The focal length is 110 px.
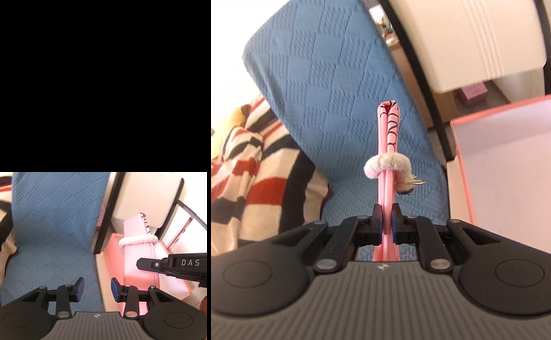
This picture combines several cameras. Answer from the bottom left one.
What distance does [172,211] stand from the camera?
48.7 centimetres

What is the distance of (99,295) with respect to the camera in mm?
404

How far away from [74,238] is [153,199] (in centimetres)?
39.9

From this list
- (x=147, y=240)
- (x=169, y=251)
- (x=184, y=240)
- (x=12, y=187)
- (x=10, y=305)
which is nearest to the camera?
(x=10, y=305)

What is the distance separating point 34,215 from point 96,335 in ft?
1.561

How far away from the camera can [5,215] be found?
337 mm

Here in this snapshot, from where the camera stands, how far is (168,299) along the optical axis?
2.94 inches

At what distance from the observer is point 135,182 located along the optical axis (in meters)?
0.362

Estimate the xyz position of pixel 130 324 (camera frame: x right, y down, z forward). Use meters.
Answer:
(0.015, 0.036, 0.051)

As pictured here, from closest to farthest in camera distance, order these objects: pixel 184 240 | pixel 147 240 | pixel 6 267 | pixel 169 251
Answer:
pixel 147 240
pixel 6 267
pixel 184 240
pixel 169 251

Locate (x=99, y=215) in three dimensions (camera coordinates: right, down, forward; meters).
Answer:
(-0.017, -0.171, 0.464)

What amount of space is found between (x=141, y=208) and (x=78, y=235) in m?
0.309

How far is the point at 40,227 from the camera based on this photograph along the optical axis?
425mm

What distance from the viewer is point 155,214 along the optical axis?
1.608ft

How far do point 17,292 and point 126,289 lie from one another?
0.393 meters

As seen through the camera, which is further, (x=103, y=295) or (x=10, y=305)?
(x=103, y=295)

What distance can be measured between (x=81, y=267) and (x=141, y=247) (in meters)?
0.336

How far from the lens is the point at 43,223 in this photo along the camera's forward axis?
42.0 centimetres

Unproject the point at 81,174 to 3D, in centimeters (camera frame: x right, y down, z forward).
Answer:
(-7.3, -28.7, 32.2)

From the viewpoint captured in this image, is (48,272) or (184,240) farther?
(184,240)

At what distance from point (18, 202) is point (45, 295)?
0.434 metres

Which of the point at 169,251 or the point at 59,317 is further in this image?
the point at 169,251

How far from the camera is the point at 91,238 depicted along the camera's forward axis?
0.524m
